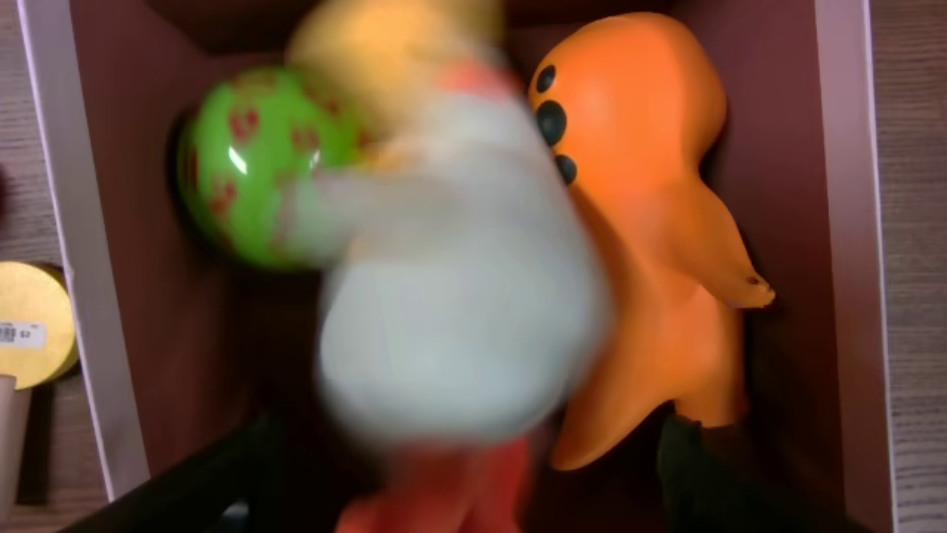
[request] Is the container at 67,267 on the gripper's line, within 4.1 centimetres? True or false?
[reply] False
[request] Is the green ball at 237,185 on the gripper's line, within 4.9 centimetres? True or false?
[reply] False
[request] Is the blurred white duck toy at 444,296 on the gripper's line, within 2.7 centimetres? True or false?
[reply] True
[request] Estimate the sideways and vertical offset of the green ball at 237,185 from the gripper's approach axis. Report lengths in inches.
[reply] Left by 2.5 inches and up by 1.4 inches
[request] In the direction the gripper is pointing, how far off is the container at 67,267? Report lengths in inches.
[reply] 1.0 inches
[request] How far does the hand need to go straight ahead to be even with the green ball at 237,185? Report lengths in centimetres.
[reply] 5.5 centimetres
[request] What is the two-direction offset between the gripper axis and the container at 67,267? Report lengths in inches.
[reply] Left by 3.6 inches and up by 1.0 inches
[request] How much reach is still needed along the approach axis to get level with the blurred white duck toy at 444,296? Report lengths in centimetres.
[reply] 2.9 centimetres
